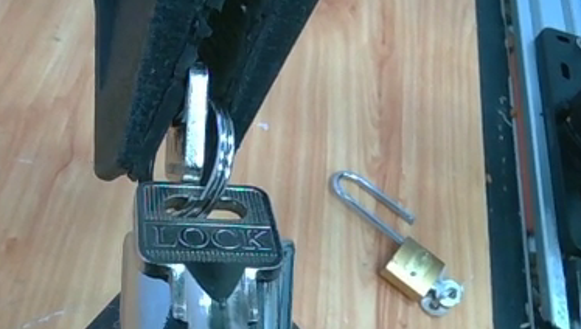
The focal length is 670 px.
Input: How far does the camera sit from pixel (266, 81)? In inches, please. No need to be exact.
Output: 4 in
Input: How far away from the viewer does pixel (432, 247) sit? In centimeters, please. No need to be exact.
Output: 40 cm
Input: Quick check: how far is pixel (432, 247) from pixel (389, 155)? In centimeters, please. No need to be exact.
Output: 7 cm
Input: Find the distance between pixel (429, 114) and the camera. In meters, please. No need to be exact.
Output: 0.46 m
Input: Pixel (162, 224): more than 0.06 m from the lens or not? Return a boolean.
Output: true
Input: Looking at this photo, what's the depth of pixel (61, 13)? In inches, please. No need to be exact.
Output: 16 in
